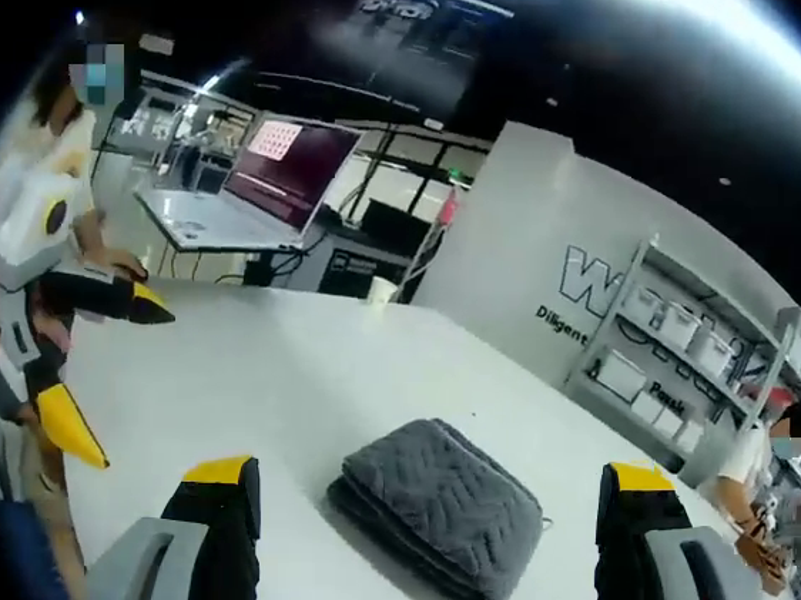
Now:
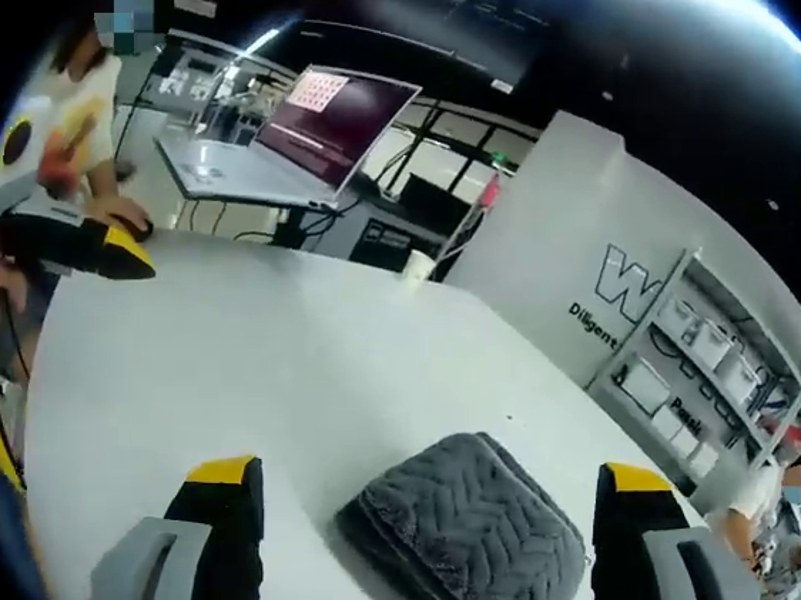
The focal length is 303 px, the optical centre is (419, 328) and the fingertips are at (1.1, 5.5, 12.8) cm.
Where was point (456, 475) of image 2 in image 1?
[416, 450]
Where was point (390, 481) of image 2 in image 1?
[362, 453]
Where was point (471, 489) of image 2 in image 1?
[427, 460]
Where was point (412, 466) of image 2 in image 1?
[380, 444]
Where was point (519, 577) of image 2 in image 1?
[473, 523]
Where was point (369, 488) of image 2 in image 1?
[347, 458]
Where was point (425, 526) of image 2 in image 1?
[390, 483]
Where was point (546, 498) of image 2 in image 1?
[497, 466]
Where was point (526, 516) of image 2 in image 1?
[477, 478]
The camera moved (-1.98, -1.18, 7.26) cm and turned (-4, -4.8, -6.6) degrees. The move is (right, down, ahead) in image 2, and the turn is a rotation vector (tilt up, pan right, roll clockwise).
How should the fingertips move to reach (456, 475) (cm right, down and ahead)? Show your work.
Match in image 1: (416, 450)
Lens distortion: too large to triangulate
Estimated depth ≈ 19.2 cm
Right of the camera ≈ 2.6 cm
Down from the camera ≈ 10.2 cm
From the fingertips = (right, down, depth) - fingertips = (2.6, 10.2, 19.2) - (1.1, 5.5, 12.8) = (1.5, 4.7, 6.4) cm
Between the fingers? no
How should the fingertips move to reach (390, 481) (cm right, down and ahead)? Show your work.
Match in image 1: (362, 453)
Lens distortion: small
With the camera's turn undone = (362, 453) rotated by (4, 4.8, 6.6) degrees = (377, 422)
Shift in y = 422 - 481 = -59 px
Pixels from centre = 422 - 328 = 94 px
Depth = (focal length · move down - pixels from centre · move ahead) / shift = (303 · (-1.18) - 94 · 7.26) / (-59) = (-357.54 - 682.44) / (-59) = -1039.98 / (-59) = 17.6 cm
Right of the camera ≈ -1.9 cm
Down from the camera ≈ 9.8 cm
From the fingertips = (right, down, depth) - fingertips = (-1.9, 9.8, 17.6) - (1.1, 5.5, 12.8) = (-3.0, 4.3, 4.8) cm
Between the fingers? no
